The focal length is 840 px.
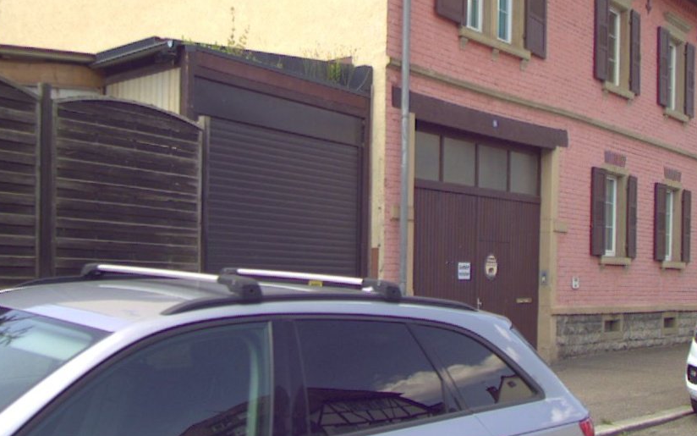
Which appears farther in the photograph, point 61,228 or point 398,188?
point 398,188

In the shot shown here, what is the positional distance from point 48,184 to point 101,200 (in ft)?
1.89

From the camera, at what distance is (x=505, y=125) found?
13.2 meters

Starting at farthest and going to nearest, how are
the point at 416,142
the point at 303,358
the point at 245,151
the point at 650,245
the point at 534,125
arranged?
the point at 650,245 > the point at 534,125 > the point at 416,142 > the point at 245,151 > the point at 303,358

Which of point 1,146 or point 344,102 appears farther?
point 344,102

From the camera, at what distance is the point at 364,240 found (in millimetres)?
10901

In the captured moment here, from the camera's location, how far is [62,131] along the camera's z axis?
23.9ft

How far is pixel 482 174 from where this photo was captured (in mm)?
15439

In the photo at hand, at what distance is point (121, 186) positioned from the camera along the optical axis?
7.71 m

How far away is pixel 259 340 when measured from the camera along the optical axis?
270cm

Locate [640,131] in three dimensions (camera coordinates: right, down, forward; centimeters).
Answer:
(565, -159, 1696)

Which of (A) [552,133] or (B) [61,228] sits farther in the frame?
(A) [552,133]

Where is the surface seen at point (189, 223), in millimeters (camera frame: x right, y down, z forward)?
(-1613, 59, 8364)

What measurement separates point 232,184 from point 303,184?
1.15 metres

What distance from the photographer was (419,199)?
11844 mm

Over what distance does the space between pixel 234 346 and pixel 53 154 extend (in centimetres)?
503

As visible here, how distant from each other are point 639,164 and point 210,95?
35.6 feet

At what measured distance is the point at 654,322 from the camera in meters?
17.4

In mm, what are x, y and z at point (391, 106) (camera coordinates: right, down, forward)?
(529, -1380, 11046)

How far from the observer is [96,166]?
7.52 metres

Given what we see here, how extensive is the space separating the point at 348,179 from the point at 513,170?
163 inches

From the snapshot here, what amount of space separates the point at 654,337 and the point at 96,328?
1668 centimetres

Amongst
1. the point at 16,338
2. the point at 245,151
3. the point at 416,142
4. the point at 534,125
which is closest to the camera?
the point at 16,338
